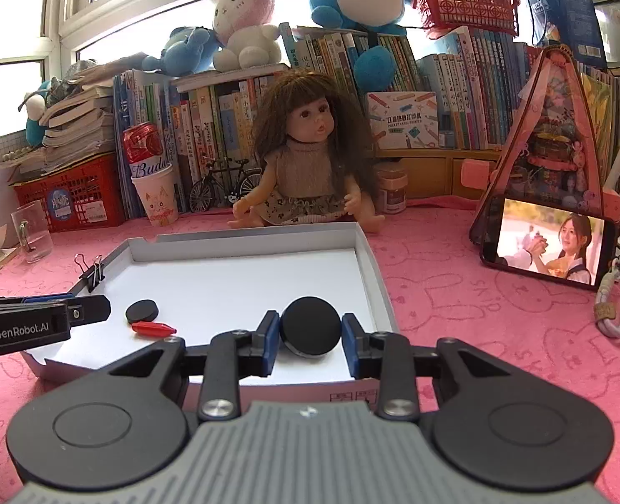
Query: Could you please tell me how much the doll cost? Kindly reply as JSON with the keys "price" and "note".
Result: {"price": null, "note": "I'm sorry, but the photo doesn't show what the doll cost, so I can't tell."}
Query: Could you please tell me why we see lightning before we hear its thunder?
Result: Light travels far faster than sound, so the flash reaches us first.
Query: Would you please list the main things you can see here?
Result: I can see a doll, rows of books, plush toys, a white tray, a paper cup, a red can, a glass mug, a small model bicycle, red baskets and a lit phone screen.
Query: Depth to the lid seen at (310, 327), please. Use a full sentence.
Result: From the viewpoint of this photo, the lid seen at (310, 327) is 138mm away.
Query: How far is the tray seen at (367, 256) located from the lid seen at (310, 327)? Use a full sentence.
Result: Between the tray seen at (367, 256) and the lid seen at (310, 327), the distance is 168mm.
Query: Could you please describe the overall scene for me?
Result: This is a busy tabletop covered with a pink cloth, with a shallow white tray in front of a long-haired doll. Behind it are rows of books with plush toys on top, and windows let in light. A black gripper reaches in from the bottom of the view.
